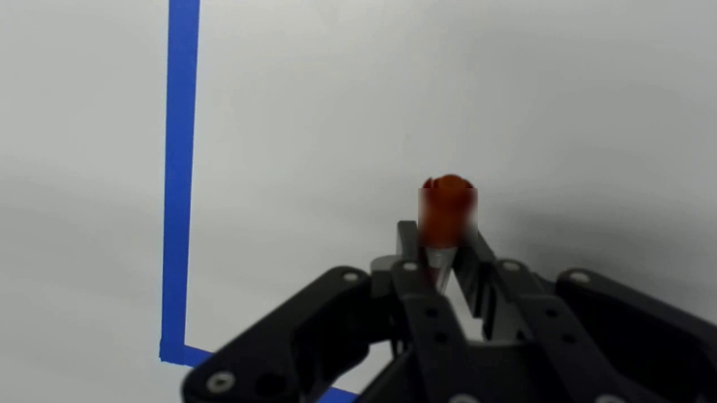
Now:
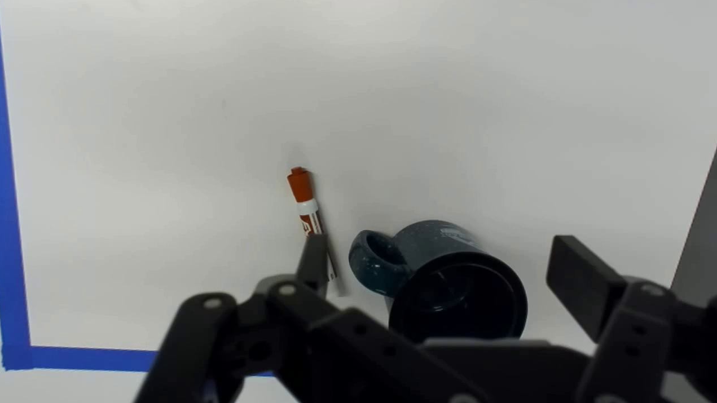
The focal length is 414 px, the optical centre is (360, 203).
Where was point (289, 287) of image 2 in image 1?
on the gripper
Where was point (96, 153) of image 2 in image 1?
[264, 169]
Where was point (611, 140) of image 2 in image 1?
out of view
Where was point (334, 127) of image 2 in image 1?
[530, 174]
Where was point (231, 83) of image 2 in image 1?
[417, 111]
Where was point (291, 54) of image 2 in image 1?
[496, 84]
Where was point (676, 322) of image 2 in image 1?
on the gripper
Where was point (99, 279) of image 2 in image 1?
[248, 291]
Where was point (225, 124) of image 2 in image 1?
[402, 156]
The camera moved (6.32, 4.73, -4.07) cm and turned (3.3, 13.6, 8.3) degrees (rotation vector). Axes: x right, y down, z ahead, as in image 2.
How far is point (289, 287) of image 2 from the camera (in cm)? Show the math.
In image 1: it moves with the camera, so can't triangulate
Depth ≈ 11.5 cm
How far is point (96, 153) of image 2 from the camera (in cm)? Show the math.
In image 1: (264, 169)
Lens distortion: small
Without the rotation = (264, 169) rotated by (-3.3, -13.6, -8.3) degrees = (150, 214)
Parallax in y = 214 - 153 = 61 px
Pixels from centre = 214 - 203 = 11 px
Depth = (focal length * move down - pixels from centre * move ahead) / parallax = (414 * 4.73 - 11 * (-4.07)) / 61 = (1958.22 - (-44.77)) / 61 = 2002.99 / 61 = 32.8 cm
